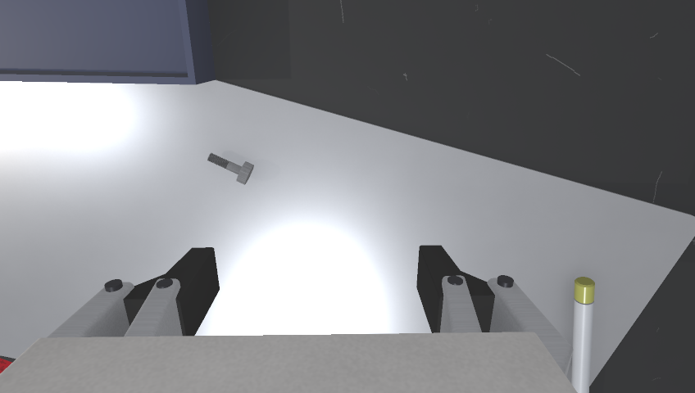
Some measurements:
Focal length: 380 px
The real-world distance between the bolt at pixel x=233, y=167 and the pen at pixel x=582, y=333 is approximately 23.7 centimetres.
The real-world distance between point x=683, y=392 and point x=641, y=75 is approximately 23.8 centimetres.
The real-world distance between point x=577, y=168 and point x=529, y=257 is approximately 5.9 centimetres.
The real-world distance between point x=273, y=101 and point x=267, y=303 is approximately 12.9 centimetres.
